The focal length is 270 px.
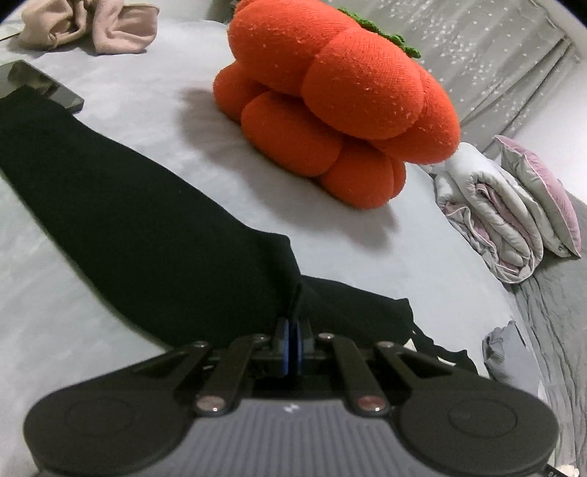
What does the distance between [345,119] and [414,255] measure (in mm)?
271

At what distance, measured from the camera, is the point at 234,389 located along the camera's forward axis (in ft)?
0.22

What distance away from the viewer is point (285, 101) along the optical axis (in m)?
0.29

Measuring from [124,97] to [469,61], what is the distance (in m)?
2.40

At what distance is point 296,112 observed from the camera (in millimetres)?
288

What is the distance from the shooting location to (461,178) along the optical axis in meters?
0.78

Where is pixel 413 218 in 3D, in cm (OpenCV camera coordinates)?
(26.6, -9.2, 56.1)

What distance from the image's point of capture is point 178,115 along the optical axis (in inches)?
11.25

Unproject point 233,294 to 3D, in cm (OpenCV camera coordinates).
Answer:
(-3.8, 2.2, 17.6)

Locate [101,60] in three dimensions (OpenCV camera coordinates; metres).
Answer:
(-0.310, -0.324, 0.273)

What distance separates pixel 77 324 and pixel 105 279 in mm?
33

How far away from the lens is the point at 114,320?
126 millimetres

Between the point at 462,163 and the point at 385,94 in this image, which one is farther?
the point at 462,163

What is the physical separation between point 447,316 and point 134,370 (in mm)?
415

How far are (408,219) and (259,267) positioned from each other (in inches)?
17.05

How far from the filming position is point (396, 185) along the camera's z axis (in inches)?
16.59

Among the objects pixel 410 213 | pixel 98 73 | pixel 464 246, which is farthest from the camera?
pixel 464 246

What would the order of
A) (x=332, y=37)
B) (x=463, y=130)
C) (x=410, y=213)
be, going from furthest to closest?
(x=463, y=130), (x=410, y=213), (x=332, y=37)

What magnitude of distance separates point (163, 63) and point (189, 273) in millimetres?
463

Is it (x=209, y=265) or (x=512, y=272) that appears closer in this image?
(x=209, y=265)

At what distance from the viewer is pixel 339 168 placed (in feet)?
1.10

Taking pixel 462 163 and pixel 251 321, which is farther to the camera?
pixel 462 163

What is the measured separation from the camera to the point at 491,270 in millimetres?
820
